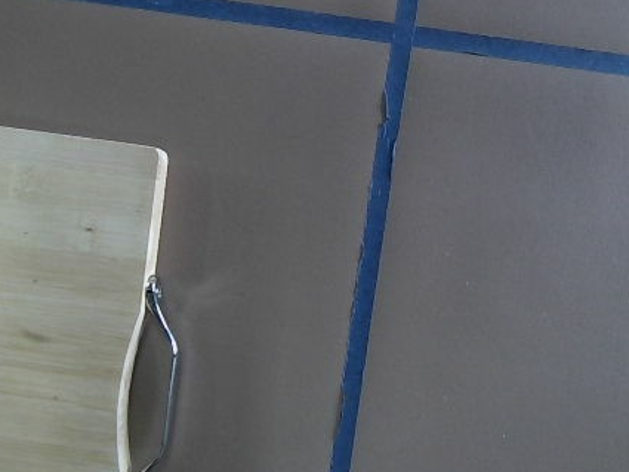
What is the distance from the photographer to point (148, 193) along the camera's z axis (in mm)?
338

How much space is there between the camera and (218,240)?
350mm

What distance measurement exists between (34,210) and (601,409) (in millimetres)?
300

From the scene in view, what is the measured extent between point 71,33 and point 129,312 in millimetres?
144

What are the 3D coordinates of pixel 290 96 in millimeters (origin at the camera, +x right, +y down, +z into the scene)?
(-12, -70, 347)

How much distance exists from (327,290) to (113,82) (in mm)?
151

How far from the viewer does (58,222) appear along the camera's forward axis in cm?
34.0

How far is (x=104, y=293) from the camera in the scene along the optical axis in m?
0.34

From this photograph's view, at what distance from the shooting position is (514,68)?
34.1cm

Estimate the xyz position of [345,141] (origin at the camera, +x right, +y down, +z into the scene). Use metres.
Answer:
(0.016, -0.048, 0.346)

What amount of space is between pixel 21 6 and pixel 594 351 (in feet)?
1.11

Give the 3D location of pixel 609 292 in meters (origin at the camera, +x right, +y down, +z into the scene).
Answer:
(0.149, 0.029, 0.339)

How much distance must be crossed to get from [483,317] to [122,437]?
0.19 m

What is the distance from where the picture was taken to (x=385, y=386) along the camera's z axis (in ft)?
1.14

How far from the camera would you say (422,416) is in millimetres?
346

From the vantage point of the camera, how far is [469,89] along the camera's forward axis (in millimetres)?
342

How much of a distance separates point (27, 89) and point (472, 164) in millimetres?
228

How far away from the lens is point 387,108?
0.34 meters
